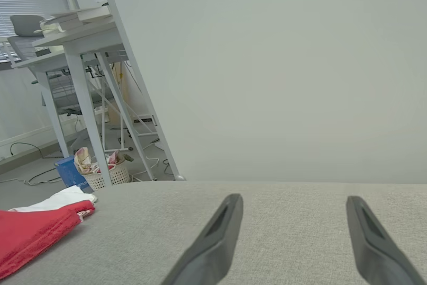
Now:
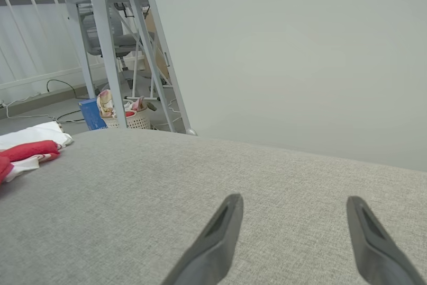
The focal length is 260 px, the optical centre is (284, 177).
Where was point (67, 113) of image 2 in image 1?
[38, 174]
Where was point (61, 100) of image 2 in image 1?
[27, 163]
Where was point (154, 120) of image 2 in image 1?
[131, 170]
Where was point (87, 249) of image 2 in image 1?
[162, 261]
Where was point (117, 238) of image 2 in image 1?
[180, 252]
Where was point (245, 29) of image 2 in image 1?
[222, 94]
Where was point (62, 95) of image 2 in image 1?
[28, 156]
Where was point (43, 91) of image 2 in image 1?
[7, 156]
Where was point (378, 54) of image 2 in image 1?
[322, 105]
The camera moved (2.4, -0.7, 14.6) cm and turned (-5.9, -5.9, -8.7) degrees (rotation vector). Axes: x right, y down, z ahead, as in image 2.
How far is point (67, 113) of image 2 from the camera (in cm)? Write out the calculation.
Match in image 1: (38, 174)
Lens distortion: too large to triangulate
Depth: about 210.5 cm
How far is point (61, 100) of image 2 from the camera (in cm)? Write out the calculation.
Match in image 1: (27, 163)
Lens distortion: too large to triangulate
Depth: about 253.7 cm
